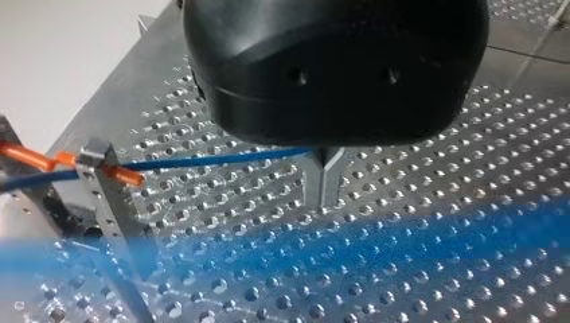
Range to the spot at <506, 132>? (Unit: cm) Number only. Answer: 34.9
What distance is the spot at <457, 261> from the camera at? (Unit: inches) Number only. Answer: 10.7
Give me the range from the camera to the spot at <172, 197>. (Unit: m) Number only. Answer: 0.281
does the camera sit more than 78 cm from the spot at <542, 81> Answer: no
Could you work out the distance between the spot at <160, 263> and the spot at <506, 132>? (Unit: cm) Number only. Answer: 29.5
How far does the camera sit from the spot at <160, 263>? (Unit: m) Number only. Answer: 0.253
